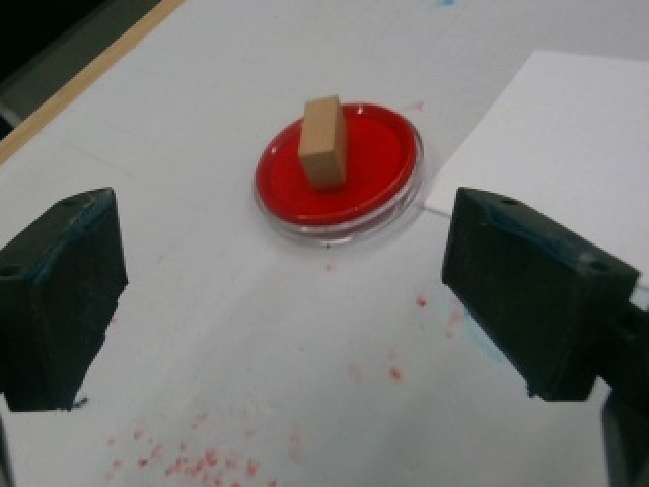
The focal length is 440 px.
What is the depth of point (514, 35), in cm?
23.0
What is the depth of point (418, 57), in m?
0.25
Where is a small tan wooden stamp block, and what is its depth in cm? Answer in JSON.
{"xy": [323, 143], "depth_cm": 17.9}
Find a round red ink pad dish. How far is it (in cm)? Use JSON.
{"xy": [380, 155], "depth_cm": 19.8}
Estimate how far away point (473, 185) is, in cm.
18.5
